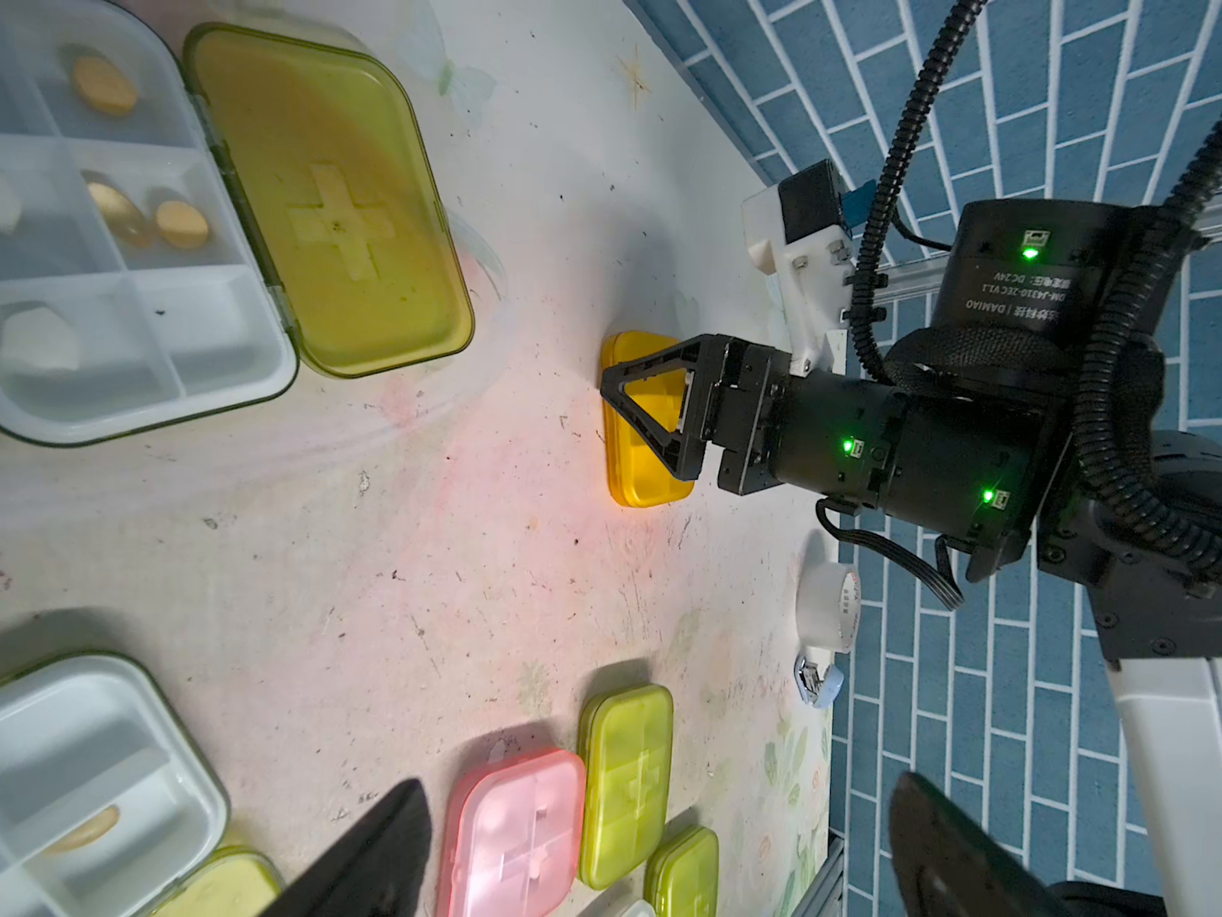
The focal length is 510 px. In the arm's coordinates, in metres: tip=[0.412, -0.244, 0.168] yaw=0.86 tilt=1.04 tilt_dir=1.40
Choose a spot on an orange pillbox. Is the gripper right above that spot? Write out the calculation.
Orange pillbox: at (644, 481)
Going straight down, the gripper lands at: (305, 644)
Gap right in the picture ≈ 0.172 m
Gap up in the picture ≈ 0.054 m
Picture right, in the arm's axes = (cos(yaw), sin(yaw)) = (cos(0.86), sin(0.86)) = (0.652, 0.758)
Picture up, in the arm's axes = (-sin(yaw), cos(yaw)) = (-0.758, 0.652)
Move = gap right × picture right + gap up × picture up = 0.172 × (0.652, 0.758) + 0.054 × (-0.758, 0.652) = (0.071, 0.166) m
Goal = tip + move = (0.412, -0.244) + (0.071, 0.166) = (0.483, -0.078) m
Distance to move = √(0.071² + 0.166²) = 0.181 m
Lined up (within 0.02 m)? 0.181 ≥ 0.02, so no
